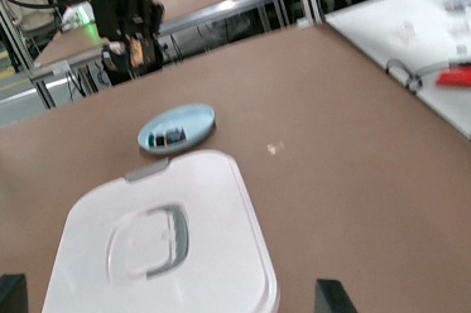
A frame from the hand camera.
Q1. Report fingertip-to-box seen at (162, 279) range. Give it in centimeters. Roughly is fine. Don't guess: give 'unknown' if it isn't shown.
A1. approx. 32 cm

